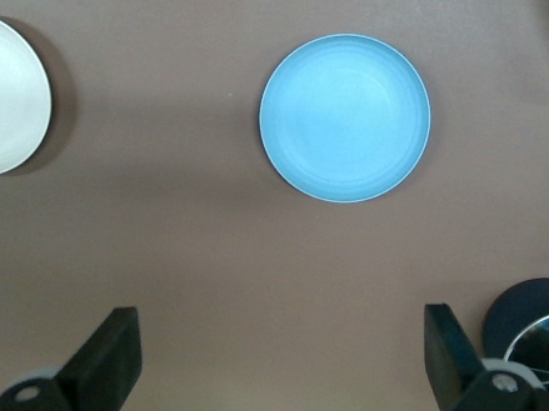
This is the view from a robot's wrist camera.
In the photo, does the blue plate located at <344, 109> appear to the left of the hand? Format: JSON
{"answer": false}
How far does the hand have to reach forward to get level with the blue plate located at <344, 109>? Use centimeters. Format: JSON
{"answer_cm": 42.8}
